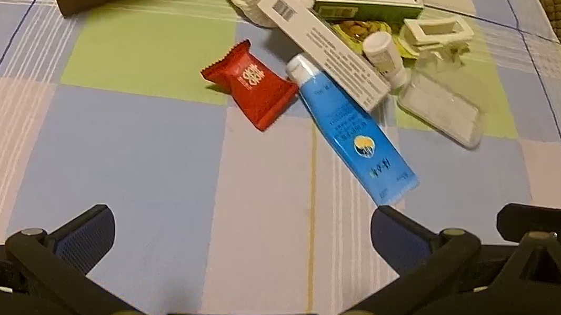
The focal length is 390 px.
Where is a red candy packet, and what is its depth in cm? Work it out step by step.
Location: (250, 85)
Opposite edges: (223, 56), (283, 113)
Size in pixels = √((283 - 223)² + (113 - 56)²) = 83 px
Real size ≈ 6.6 cm
Depth = focal length × real size / size in pixels = 390 × 6.6 / 83 = 31.0 cm
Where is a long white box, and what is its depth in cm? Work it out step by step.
Location: (324, 43)
Opposite edges: (312, 58), (335, 34)
Size in pixels = √((335 - 312)² + (58 - 34)²) = 33 px
Real size ≈ 2.6 cm
Depth = focal length × real size / size in pixels = 390 × 2.6 / 33 = 30.7 cm
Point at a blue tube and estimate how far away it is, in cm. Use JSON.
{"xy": [353, 132], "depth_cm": 30.5}
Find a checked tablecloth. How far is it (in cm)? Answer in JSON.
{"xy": [148, 148], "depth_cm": 29.2}
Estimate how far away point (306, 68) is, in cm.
31.3
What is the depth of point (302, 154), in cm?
30.2
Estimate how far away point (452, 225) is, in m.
0.28
